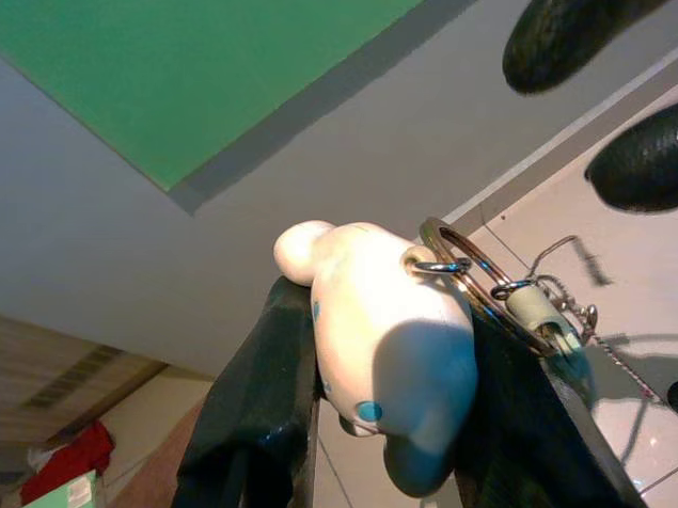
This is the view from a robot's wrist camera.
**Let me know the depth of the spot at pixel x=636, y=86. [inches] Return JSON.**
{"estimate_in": 33.9}

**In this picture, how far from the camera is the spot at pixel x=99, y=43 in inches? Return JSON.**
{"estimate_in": 15.5}

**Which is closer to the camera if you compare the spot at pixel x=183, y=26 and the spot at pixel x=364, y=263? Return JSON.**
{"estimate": "spot at pixel x=364, y=263"}

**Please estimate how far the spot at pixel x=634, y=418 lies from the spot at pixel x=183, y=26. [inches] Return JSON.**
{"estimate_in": 34.8}

